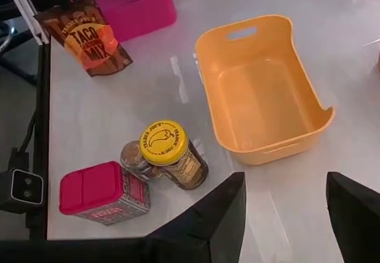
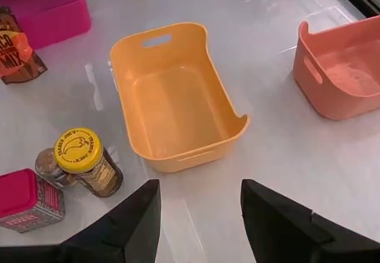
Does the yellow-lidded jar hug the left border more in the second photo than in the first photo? Yes.
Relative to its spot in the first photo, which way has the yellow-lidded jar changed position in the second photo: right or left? Left.
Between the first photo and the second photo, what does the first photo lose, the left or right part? Right.
